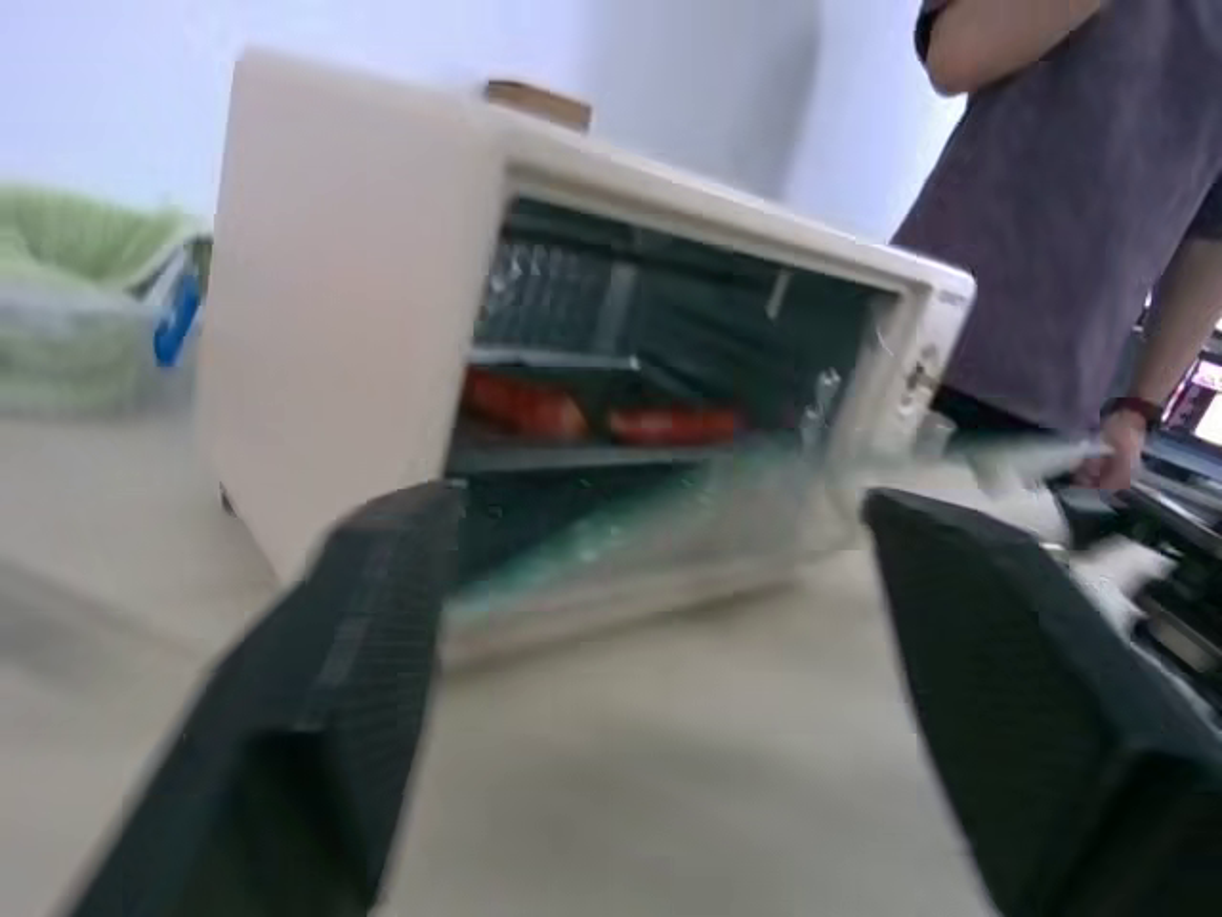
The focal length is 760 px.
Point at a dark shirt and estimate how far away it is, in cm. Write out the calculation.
Location: (1079, 167)
Endpoints: (958, 124), (1178, 244)
Size in the image = √((1178 − 958)² + (244 − 124)²) = 251 px
Real size ≈ 31.2 cm
Distance from the camera = focal length × real size ÷ size in the image = 760 × 31.2 ÷ 251 = 94.5 cm
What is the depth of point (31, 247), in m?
0.501
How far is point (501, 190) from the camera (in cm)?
19.9
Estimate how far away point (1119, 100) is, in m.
0.871
